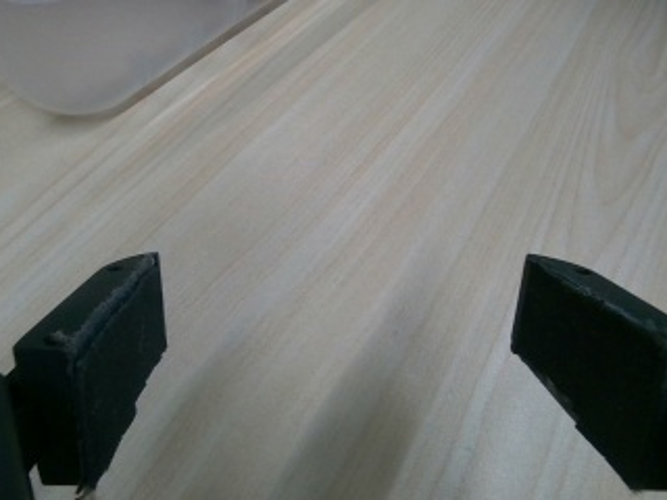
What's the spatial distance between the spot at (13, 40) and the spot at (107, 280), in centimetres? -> Somewhere around 8.8 centimetres.
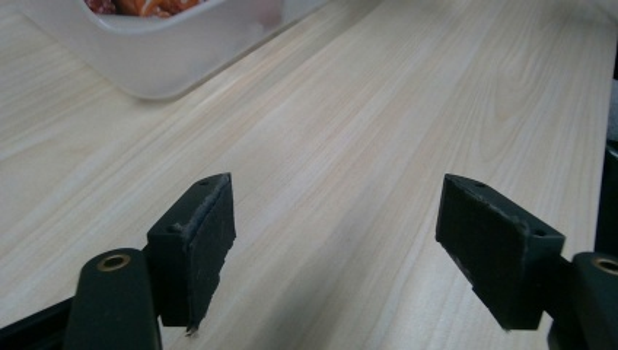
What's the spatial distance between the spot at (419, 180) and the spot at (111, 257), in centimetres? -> Somewhere around 15.2 centimetres.
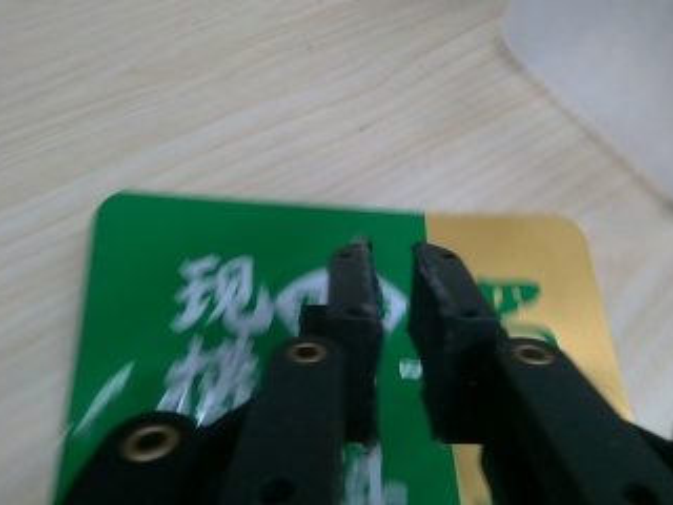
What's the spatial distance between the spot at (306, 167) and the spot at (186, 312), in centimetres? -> Somewhere around 7.3 centimetres.
